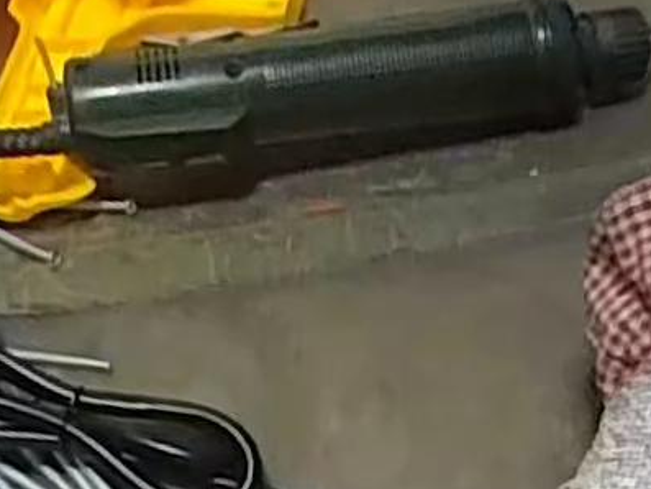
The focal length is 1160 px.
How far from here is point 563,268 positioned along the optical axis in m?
0.387

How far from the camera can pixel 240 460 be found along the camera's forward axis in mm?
337

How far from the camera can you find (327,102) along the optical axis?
419 mm

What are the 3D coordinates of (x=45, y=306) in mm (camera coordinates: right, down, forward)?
(-98, 21, 400)

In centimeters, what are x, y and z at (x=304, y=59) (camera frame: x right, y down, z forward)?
(-0.8, -6.5, 42.0)

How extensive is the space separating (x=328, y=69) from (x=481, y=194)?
0.230 feet

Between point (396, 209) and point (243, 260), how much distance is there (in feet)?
0.191

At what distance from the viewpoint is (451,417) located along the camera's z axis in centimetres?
35.8

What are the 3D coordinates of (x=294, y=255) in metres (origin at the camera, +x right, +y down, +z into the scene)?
(-0.011, 0.004, 0.405)

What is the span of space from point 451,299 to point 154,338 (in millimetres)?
101

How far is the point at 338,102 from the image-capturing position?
41.9cm

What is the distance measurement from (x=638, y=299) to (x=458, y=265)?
0.109m

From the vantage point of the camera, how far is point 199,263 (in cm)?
41.1

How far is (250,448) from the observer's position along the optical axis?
13.40 inches

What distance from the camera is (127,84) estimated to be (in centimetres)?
41.3

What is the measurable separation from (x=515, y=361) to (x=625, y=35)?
5.45 inches

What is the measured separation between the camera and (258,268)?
1.334 feet

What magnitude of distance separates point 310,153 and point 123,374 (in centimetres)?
11.2
